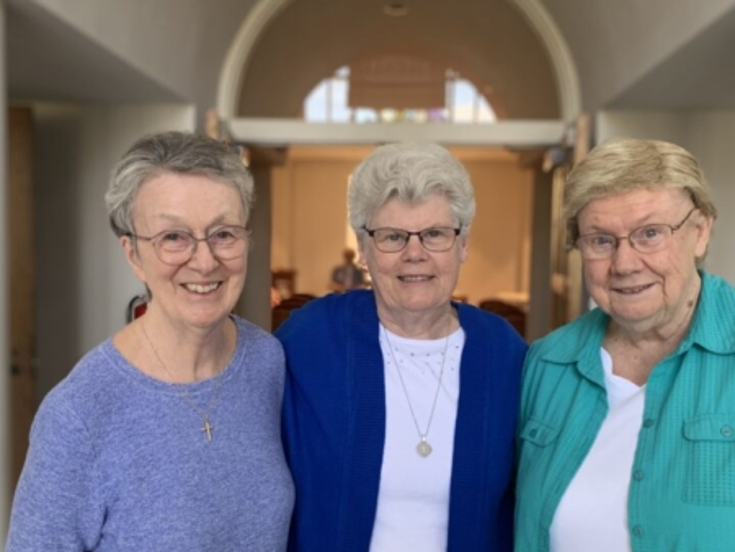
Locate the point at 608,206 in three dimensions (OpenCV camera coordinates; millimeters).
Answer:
(432, -124, 1535)

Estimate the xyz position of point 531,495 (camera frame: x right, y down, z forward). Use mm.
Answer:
(313, 419, 1607)

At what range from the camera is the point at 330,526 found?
1.67m

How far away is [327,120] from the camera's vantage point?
5.18 m

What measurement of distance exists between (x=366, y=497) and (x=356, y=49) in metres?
4.99

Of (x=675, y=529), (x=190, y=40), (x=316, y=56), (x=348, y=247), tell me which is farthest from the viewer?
(x=348, y=247)

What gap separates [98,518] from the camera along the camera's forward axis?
4.36ft

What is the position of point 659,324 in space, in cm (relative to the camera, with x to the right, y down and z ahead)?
(53, 9, 155)

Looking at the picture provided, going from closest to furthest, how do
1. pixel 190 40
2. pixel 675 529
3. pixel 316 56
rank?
pixel 675 529, pixel 190 40, pixel 316 56

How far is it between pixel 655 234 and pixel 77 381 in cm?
102

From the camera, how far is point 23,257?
4.31m

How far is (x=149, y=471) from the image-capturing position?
136 centimetres

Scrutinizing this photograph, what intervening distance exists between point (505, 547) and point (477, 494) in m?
0.18

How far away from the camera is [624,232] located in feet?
4.99

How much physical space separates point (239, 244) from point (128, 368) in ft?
0.93

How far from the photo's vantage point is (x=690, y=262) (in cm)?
155

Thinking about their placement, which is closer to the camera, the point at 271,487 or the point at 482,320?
the point at 271,487

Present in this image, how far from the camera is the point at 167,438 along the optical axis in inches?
54.9

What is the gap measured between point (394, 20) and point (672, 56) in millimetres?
2972

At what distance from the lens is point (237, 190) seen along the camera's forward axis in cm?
148

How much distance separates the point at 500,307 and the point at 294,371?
5128 mm

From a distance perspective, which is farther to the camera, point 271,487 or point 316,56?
point 316,56

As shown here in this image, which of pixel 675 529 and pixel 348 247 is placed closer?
pixel 675 529
